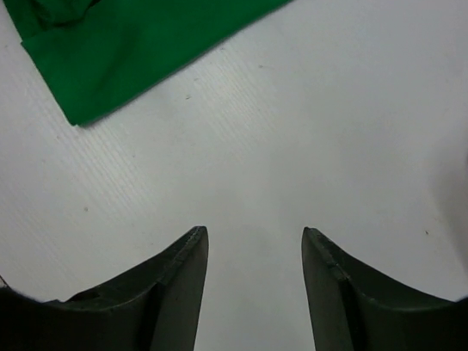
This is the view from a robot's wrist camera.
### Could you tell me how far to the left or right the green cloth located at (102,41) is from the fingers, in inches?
left 5.0 inches

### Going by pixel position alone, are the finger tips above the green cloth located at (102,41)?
no

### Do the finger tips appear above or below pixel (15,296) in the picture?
above

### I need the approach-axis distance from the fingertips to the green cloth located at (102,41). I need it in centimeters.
approximately 19.1 centimeters

